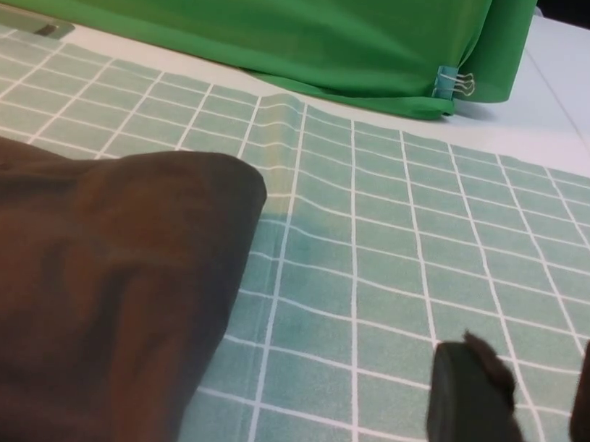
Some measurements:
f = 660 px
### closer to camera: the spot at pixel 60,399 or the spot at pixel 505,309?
The spot at pixel 60,399.

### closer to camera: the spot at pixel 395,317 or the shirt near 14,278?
The shirt near 14,278.

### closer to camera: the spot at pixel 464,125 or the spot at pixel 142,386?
The spot at pixel 142,386.

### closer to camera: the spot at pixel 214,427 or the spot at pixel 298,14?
The spot at pixel 214,427.

